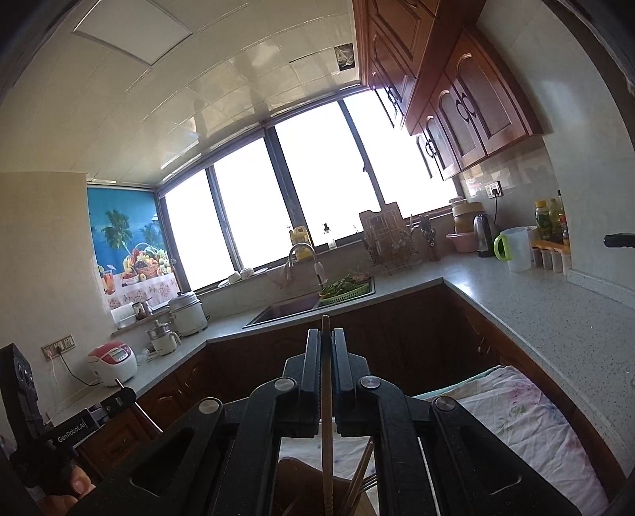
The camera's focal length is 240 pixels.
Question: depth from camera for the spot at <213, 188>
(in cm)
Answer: The spot at <213, 188> sits about 199.9 cm away.

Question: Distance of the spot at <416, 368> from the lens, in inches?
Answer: That's 46.5 in.

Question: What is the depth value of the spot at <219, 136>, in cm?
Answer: Maybe 177.9 cm.

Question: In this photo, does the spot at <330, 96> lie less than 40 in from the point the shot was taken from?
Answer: No.

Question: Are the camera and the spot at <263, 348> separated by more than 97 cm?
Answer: Yes.

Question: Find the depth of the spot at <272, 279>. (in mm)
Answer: That's 1815 mm.

